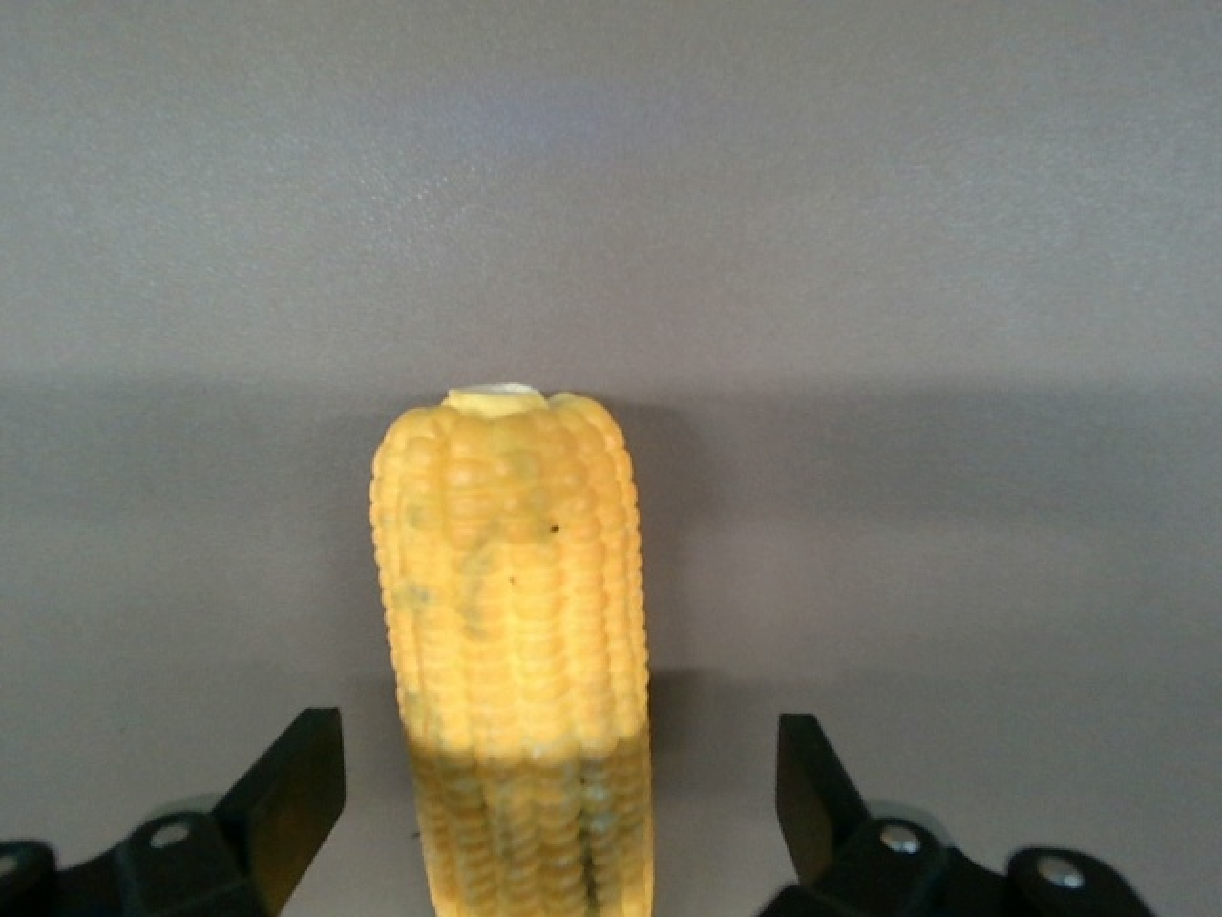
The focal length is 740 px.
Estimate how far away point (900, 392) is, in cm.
15.8
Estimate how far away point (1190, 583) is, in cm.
16.5
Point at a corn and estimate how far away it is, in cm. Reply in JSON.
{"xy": [503, 495], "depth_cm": 11.8}
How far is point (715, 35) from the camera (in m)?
0.146
